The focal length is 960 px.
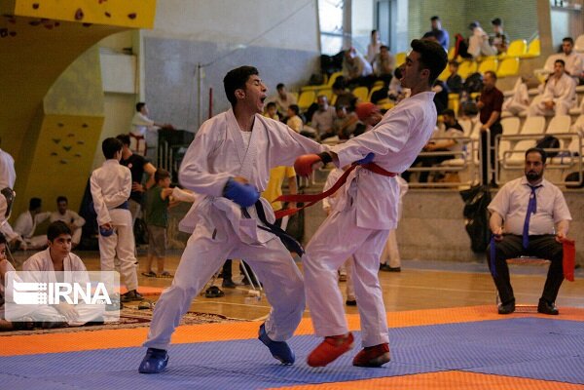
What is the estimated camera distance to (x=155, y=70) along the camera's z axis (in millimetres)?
19500

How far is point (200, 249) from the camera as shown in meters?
5.03

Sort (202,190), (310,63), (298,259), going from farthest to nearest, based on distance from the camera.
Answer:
1. (310,63)
2. (298,259)
3. (202,190)

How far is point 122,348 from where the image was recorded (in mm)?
5859

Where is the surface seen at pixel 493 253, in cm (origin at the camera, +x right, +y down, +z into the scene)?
(171, 49, 811)

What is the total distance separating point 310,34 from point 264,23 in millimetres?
1337

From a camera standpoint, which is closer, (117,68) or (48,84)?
(48,84)

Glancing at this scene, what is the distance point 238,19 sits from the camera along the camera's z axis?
67.9 feet

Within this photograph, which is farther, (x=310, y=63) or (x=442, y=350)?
(x=310, y=63)

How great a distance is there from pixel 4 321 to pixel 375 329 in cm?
294

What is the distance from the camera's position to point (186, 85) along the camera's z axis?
19984 mm

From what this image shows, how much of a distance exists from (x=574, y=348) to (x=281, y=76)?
626 inches

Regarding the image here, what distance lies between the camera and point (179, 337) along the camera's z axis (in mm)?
6406

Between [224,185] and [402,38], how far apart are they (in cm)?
1854

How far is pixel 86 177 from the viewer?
17.7 metres

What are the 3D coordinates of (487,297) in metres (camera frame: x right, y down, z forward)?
(1.91, 1.00, 9.38)

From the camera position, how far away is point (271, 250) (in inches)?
200

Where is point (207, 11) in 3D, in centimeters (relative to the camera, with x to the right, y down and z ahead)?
(-178, -387, 2025)

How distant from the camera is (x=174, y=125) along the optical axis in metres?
19.8

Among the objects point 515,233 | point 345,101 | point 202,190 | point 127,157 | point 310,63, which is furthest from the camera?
point 310,63

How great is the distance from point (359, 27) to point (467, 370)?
18423 mm

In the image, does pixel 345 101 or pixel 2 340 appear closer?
pixel 2 340

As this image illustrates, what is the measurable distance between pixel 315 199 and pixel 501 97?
29.7 feet
